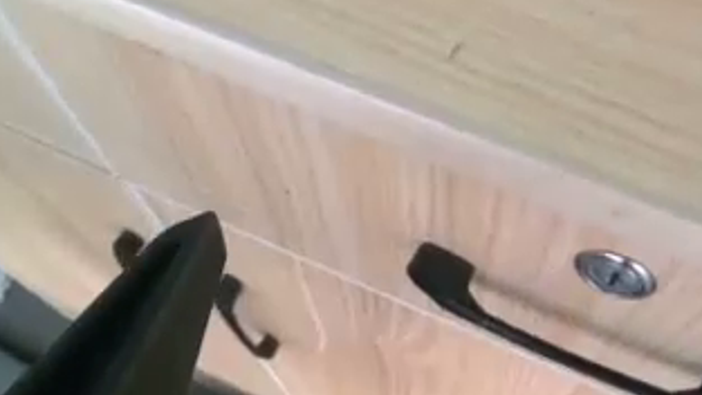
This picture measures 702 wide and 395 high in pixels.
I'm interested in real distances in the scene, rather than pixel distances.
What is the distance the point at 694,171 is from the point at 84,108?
240mm

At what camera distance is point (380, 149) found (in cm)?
23.6

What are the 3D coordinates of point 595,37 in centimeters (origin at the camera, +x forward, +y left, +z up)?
(23.6, -8.0, 5.3)

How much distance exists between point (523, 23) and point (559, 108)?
0.03 metres

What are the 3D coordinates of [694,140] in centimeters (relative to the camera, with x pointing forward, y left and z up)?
(22.0, -10.7, 1.9)

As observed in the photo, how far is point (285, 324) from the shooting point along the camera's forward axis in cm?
52.8

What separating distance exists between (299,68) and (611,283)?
0.13 m

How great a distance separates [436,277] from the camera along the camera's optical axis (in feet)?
0.95

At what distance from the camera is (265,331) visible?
22.81 inches

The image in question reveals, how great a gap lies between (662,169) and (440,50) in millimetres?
78

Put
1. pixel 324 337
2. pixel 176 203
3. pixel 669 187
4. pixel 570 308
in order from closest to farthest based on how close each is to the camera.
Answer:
pixel 669 187
pixel 570 308
pixel 176 203
pixel 324 337

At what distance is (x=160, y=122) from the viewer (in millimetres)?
300

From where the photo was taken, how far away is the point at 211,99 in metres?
0.26

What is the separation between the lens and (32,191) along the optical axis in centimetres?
50.7

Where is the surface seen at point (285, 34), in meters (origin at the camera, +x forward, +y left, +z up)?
(0.238, 0.019, 0.050)

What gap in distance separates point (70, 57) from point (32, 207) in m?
0.31

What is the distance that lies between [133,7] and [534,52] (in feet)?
0.41

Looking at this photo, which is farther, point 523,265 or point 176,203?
point 176,203

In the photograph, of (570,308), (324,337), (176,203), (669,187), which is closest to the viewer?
(669,187)

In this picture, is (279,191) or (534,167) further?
(279,191)

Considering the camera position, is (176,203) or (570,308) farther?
(176,203)

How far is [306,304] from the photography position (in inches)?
18.07

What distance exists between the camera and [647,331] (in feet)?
0.88
